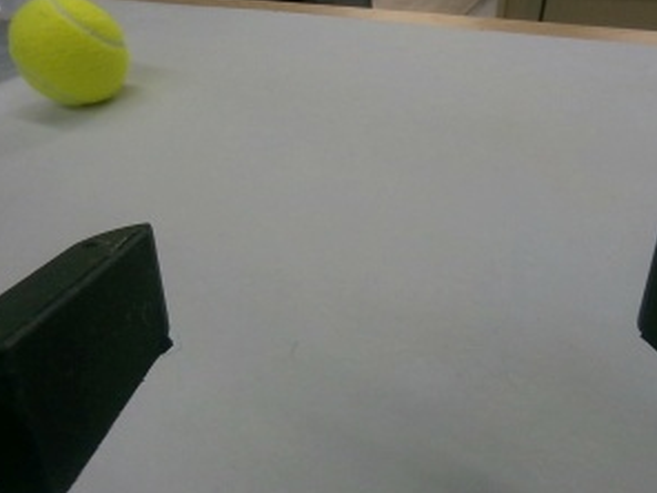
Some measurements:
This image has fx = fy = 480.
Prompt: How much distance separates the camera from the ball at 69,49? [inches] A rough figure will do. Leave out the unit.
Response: 12

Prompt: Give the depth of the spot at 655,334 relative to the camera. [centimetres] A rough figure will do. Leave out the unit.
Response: 8

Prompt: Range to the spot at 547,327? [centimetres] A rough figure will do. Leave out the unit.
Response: 16

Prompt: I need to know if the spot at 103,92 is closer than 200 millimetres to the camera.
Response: No.

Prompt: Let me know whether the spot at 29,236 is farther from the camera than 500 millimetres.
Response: No.

